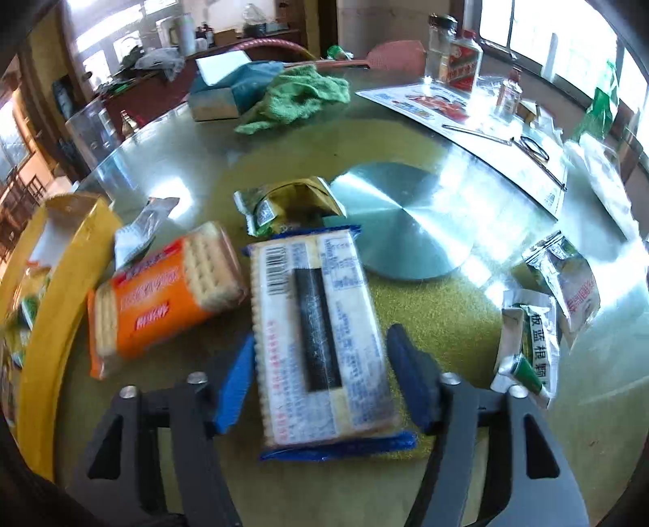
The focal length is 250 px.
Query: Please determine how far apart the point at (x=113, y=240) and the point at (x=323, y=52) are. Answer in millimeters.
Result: Looks like 1696 millimeters.
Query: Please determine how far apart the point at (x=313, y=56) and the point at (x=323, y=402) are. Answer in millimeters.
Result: Looks like 1539 millimeters.
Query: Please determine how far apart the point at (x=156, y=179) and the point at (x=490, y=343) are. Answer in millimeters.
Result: Looks like 339 millimeters.
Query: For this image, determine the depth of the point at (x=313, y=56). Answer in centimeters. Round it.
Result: About 102 centimeters.
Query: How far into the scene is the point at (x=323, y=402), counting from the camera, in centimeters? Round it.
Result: It's roughly 9 centimeters from the lens.
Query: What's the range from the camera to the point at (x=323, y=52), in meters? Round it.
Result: About 1.16 meters.
